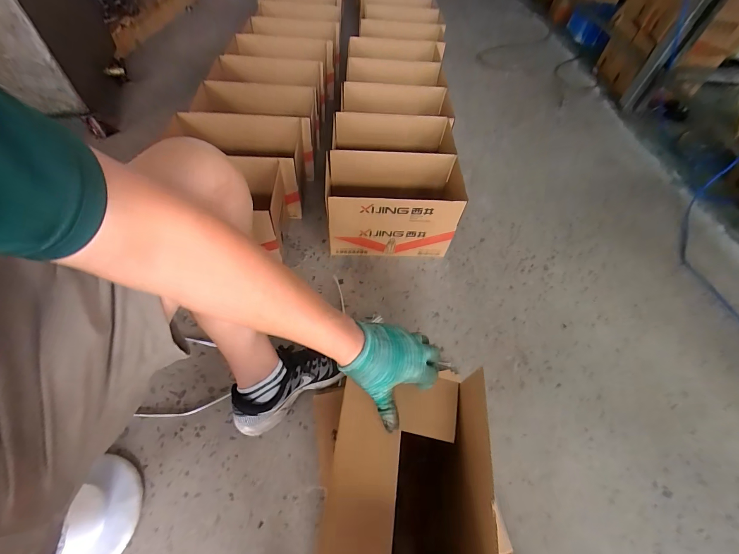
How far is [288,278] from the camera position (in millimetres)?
364

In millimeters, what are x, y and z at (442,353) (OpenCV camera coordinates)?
(178, 185, 802)

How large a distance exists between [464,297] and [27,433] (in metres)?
0.843

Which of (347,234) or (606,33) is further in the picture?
(606,33)

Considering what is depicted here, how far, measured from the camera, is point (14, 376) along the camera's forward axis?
0.301 m

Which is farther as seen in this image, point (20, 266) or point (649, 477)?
point (649, 477)

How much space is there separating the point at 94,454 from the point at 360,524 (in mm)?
315

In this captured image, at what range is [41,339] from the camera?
1.023 feet

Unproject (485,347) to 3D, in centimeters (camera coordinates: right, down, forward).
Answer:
(28.9, 17.5, 82.1)

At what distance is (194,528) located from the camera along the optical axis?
1.890 ft

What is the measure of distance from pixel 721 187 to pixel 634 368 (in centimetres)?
94.8

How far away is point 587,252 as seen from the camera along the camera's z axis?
40.33 inches

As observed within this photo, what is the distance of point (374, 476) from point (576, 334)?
696 mm

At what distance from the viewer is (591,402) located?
2.463ft

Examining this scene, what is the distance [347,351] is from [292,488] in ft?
1.299

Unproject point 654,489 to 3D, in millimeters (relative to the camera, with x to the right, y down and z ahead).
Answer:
(572, 426, 663)

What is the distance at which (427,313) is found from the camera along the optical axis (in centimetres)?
86.1

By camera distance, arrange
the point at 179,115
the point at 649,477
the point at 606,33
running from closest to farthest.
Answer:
the point at 649,477 < the point at 179,115 < the point at 606,33

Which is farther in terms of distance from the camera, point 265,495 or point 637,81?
point 637,81

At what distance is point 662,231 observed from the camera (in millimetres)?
1072

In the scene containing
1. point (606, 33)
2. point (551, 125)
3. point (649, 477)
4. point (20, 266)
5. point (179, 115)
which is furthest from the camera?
point (606, 33)

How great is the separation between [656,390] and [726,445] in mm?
157

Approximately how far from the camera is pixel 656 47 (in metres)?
1.491
